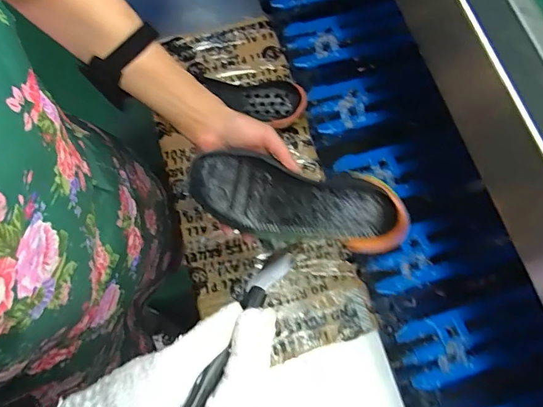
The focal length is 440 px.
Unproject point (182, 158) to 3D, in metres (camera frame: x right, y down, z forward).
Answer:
(-0.143, -0.072, 0.698)

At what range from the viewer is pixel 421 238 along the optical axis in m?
0.717

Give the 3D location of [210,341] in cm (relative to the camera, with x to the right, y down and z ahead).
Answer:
(-4.1, 9.3, 29.9)

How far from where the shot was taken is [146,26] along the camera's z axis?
444 mm

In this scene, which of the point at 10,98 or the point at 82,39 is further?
the point at 82,39

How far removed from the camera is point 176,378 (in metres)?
0.284

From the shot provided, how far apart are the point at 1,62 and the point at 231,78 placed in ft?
1.778

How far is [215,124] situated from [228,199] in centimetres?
8.8

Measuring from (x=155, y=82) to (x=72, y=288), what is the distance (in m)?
0.246

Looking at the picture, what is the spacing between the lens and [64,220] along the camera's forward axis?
0.280m

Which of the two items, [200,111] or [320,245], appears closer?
[200,111]

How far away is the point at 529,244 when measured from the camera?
0.708 meters

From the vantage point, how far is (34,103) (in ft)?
0.810

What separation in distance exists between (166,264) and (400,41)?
0.566 m

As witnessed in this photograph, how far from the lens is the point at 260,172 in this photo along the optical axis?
1.660 feet

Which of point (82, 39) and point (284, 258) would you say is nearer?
point (284, 258)

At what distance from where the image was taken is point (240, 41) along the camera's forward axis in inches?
30.28

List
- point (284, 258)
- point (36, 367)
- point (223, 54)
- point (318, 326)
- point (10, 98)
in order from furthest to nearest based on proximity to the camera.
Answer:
point (223, 54)
point (318, 326)
point (36, 367)
point (284, 258)
point (10, 98)

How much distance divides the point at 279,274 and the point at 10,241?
0.190 metres

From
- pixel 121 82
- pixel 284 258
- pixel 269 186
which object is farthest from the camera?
pixel 269 186

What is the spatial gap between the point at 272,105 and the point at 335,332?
0.365m

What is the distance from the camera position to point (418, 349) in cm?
66.6

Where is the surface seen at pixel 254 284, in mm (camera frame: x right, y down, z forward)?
(-14, 63, 347)
